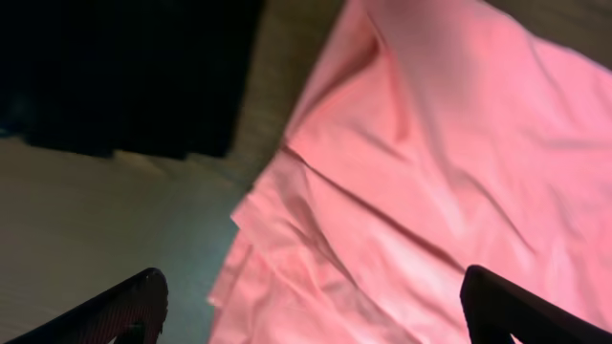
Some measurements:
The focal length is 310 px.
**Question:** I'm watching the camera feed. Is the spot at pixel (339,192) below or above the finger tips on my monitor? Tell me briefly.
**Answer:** In the image, the spot at pixel (339,192) is above the finger tips.

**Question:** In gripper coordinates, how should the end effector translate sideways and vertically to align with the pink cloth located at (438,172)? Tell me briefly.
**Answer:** The gripper should go 105 millimetres right and 38 millimetres down.

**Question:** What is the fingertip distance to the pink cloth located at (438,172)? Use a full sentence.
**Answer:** The pink cloth located at (438,172) sits 190 millimetres from the gripper's fingertips.

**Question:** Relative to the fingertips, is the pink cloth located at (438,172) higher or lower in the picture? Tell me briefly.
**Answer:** In the picture, the pink cloth located at (438,172) appears higher than the fingertips.

